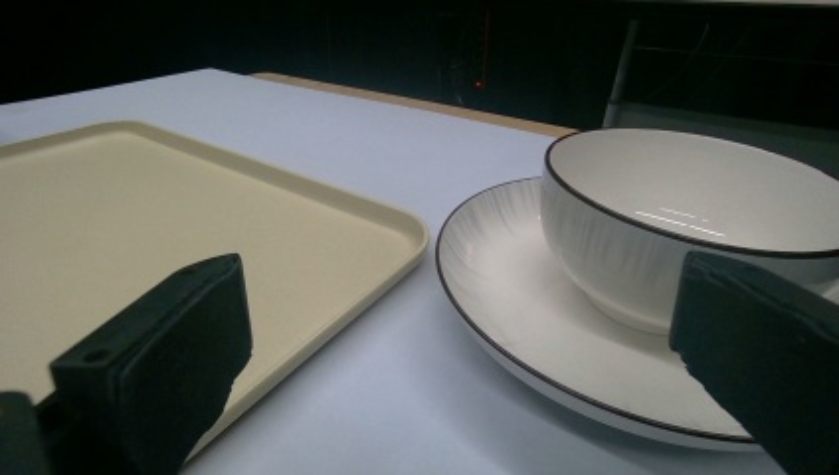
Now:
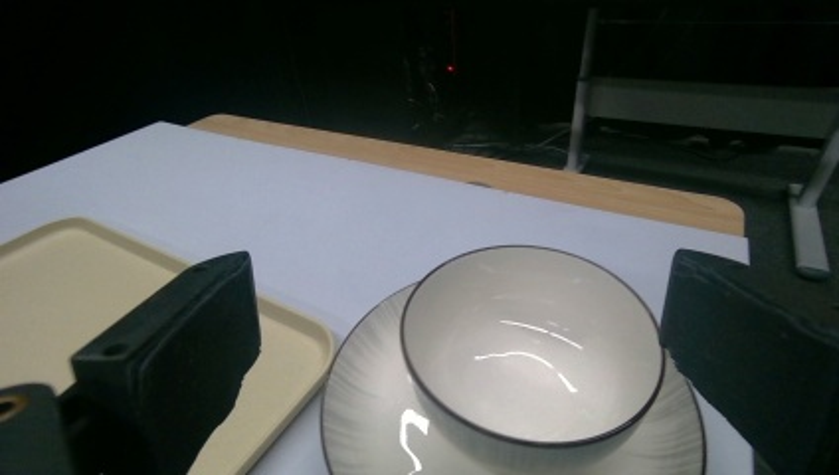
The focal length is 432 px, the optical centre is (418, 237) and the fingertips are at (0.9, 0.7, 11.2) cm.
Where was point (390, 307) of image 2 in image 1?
[492, 198]
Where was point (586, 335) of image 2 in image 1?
[731, 221]
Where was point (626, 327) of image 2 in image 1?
[794, 200]
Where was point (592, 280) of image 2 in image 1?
[743, 159]
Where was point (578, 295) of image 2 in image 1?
[722, 179]
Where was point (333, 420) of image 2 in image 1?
[452, 283]
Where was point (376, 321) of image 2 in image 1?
[479, 209]
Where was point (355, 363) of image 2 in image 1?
[461, 242]
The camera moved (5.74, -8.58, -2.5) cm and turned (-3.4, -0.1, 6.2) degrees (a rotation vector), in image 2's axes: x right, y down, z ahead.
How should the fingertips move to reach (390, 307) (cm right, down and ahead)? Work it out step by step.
In image 1: (492, 198)
Lens distortion: small
Corrected for the turn = (492, 198) rotated by (3.4, 0.1, -6.2) degrees = (487, 164)
Disparity in y = 164 − 307 = -143 px
Pixels from centre = 164 − 237 = -73 px
Depth = (focal length × move down − pixels from centre × move ahead) / disparity = (432 × (-8.58) − (-73) × (-2.5)) / (-143) = (-3706.56 − 182.5) / (-143) = -3889.06 / (-143) = 27.2 cm
Right of the camera = (x − centre x) × depth / focal length = (390 − 418) × 27.2 / 432 = -1.8 cm
Down from the camera = (y − centre y) × depth / focal length = (307 − 237) × 27.2 / 432 = 4.4 cm
From the fingertips = (right, down, depth) − fingertips = (-1.8, 4.4, 27.2) − (0.9, 0.7, 11.2) = (-2.7, 3.7, 16.0) cm
Is that point where the fingertips would close? no
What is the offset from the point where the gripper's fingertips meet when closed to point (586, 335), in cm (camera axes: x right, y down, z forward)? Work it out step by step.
In image 1: (731, 221)
Lens distortion: small
Corrected for the turn = (731, 221) rotated by (3.4, 0.1, -6.2) degrees = (729, 161)
Disparity in y = 161 − 335 = -174 px
Pixels from centre = 161 − 237 = -76 px
Depth = (focal length × move down − pixels from centre × move ahead) / disparity = (432 × (-8.58) − (-76) × (-2.5)) / (-174) = (-3706.56 − 190) / (-174) = -3896.56 / (-174) = 22.4 cm
Right of the camera = (x − centre x) × depth / focal length = (586 − 418) × 22.4 / 432 = 8.7 cm
Down from the camera = (y − centre y) × depth / focal length = (335 − 237) × 22.4 / 432 = 5.1 cm
From the fingertips = (right, down, depth) − fingertips = (8.7, 5.1, 22.4) − (0.9, 0.7, 11.2) = (7.8, 4.4, 11.2) cm
Is that point where the fingertips would close? no
